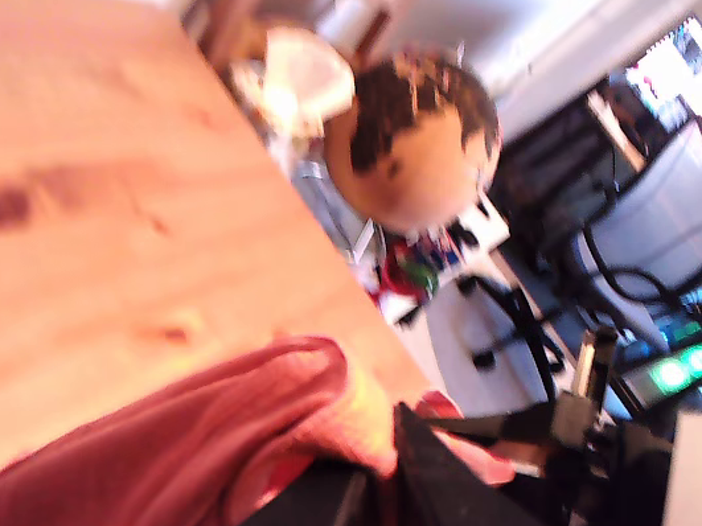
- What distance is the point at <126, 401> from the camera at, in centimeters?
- Approximately 39 cm.
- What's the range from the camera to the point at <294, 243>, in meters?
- Roughly 0.62 m.
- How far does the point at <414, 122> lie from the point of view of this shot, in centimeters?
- I'd say 77 cm.
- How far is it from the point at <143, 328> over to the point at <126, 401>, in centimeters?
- Approximately 6 cm.
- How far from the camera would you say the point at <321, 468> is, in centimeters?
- The camera is 10 cm from the point at <321, 468>.
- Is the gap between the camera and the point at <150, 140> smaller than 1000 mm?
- yes
